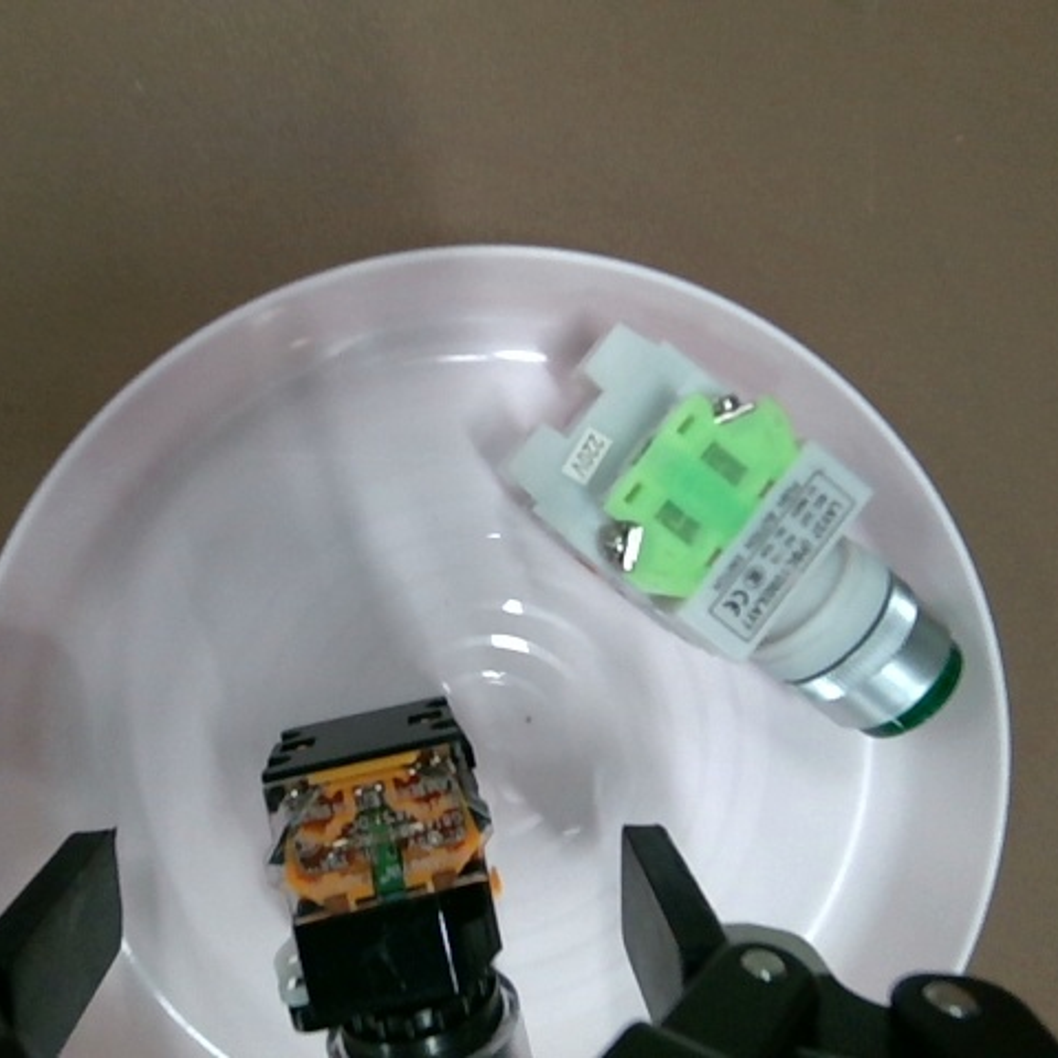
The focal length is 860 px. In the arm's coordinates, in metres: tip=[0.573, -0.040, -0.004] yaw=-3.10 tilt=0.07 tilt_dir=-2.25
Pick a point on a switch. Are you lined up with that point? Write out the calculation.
Switch: at (378, 849)
Going straight down, the gripper lands at: (369, 842)
Error right in the picture ~ 0.001 m
Error up in the picture ~ 0.011 m
Picture right, in the arm's axes = (cos(yaw), sin(yaw)) = (cos(-3.10), sin(-3.10)) = (-0.999, -0.042)
Picture up, in the arm's axes = (-sin(yaw), cos(yaw)) = (0.042, -0.999)
Move = error right * picture right + error up * picture up = 0.001 * (-0.999, -0.042) + 0.011 * (0.042, -0.999) = (-0.001, -0.011) m
Target = tip + move = (0.573, -0.040) + (-0.001, -0.011) = (0.572, -0.051) m
Distance to move = sqrt((-0.001)**2 + (-0.011)**2) = 0.011 m
Lined up (within 0.02 m)? 0.011 < 0.02, so yes
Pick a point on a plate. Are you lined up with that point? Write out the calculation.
Plate: at (223, 552)
Going straight down, the gripper lands at: (369, 842)
Error right in the picture ~ -0.026 m
Error up in the picture ~ 0.057 m
Picture right, in the arm's axes = (cos(yaw), sin(yaw)) = (cos(-3.10), sin(-3.10)) = (-0.999, -0.042)
Picture up, in the arm's axes = (-sin(yaw), cos(yaw)) = (0.042, -0.999)
Move = error right * picture right + error up * picture up = -0.026 * (-0.999, -0.042) + 0.057 * (0.042, -0.999) = (0.028, -0.056) m
Target = tip + move = (0.573, -0.040) + (0.028, -0.056) = (0.601, -0.096) m
Distance to move = sqrt(0.028**2 + (-0.056)**2) = 0.063 m
Lined up (within 0.02 m)? 0.063 >= 0.02, so no
